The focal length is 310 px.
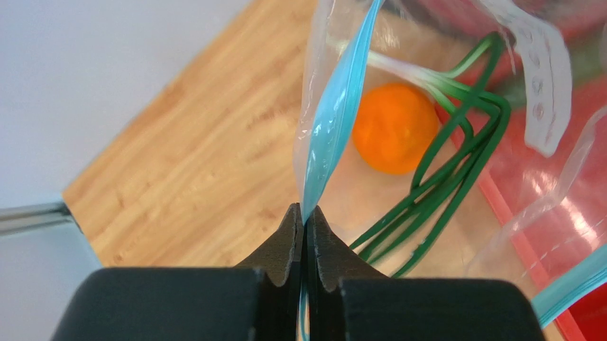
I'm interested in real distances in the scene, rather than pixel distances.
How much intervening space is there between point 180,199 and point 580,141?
48.6 cm

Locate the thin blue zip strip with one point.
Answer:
[335, 106]

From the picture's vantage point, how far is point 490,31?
32.0 centimetres

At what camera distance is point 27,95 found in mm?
330

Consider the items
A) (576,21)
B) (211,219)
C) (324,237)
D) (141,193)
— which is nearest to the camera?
(324,237)

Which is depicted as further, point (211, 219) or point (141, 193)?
point (141, 193)

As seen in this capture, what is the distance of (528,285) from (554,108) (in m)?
0.19

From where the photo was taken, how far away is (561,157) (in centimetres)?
31.0

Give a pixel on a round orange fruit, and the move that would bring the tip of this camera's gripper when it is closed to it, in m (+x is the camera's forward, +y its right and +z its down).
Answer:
(394,128), offset (0.124, 0.078, -0.059)

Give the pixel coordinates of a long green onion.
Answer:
[456,163]

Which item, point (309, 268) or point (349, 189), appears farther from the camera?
point (349, 189)

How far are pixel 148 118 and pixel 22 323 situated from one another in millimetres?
328

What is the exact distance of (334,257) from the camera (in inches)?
3.30

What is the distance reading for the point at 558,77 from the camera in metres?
0.30

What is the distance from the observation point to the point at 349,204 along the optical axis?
0.38m

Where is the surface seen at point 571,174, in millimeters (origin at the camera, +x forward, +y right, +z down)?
(309, 268, 2)

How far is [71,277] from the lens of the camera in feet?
1.64

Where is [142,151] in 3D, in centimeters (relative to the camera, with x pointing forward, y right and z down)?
(46.5, -25.0, -3.3)

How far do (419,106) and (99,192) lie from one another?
495 millimetres

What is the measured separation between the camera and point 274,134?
0.41 metres
